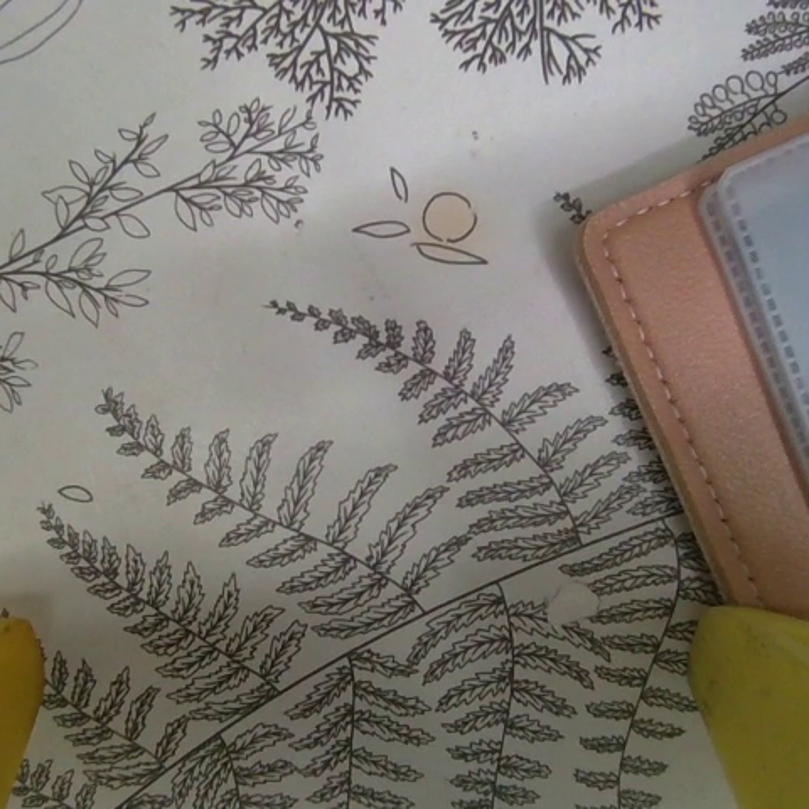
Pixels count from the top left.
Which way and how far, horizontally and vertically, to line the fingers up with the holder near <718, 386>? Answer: Right by 0.047 meters; up by 0.036 meters
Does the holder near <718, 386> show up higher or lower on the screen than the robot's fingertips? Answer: Higher
